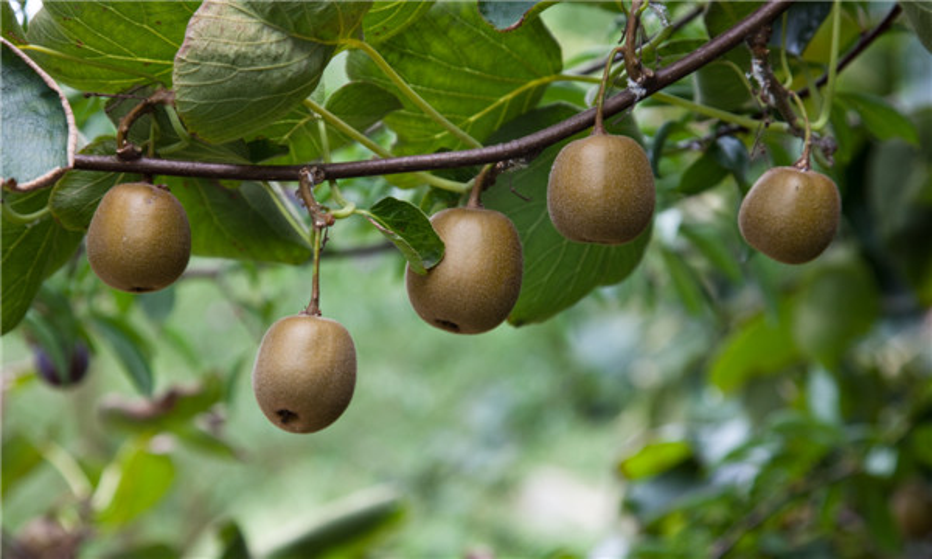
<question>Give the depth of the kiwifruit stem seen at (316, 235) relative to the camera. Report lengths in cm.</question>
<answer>roughly 58.2 cm</answer>
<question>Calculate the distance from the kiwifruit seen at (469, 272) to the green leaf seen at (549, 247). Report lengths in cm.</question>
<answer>roughly 14.1 cm</answer>
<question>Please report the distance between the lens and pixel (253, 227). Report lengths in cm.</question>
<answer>roughly 71.7 cm</answer>
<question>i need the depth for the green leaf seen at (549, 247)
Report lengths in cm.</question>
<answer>roughly 73.9 cm</answer>
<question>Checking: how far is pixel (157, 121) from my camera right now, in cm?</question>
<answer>roughly 61.7 cm</answer>
